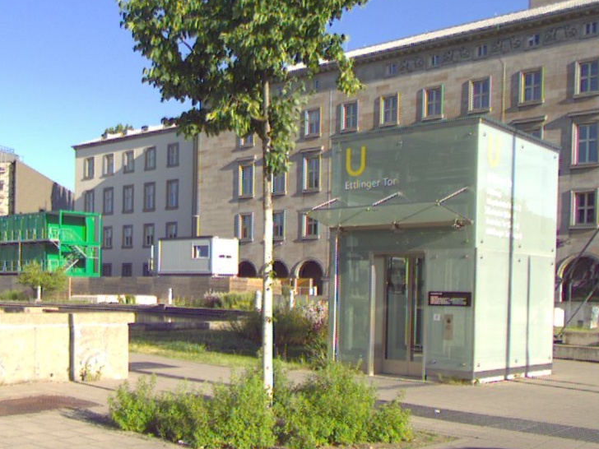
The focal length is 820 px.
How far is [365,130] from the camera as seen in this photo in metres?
15.6

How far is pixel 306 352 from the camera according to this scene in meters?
17.9

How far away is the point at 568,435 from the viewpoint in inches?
350

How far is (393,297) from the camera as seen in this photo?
1596cm

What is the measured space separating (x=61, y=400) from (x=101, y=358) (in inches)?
99.3

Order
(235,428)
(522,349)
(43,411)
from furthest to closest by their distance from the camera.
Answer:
(522,349) > (43,411) > (235,428)

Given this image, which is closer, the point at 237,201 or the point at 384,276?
the point at 384,276

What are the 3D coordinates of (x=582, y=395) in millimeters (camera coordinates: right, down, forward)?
(3908, 2370, 12512)

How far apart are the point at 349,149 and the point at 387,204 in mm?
1648

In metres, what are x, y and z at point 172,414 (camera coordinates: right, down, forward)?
(-1.17, 1.71, 7.54)

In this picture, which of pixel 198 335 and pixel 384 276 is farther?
pixel 198 335

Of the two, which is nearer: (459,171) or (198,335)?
(459,171)

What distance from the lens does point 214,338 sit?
1876cm

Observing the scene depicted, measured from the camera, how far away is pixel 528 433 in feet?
29.2

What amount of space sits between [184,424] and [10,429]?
1609mm

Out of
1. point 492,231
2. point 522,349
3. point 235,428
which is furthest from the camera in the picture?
point 522,349

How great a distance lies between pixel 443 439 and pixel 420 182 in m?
6.96

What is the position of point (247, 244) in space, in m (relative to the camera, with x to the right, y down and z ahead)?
(-4.80, 1.76, 75.07)

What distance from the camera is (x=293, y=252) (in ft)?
236

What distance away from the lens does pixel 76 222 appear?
7636 centimetres

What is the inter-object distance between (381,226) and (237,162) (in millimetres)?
61881

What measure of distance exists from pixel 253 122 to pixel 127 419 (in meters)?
3.28

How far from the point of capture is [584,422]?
9.82 meters
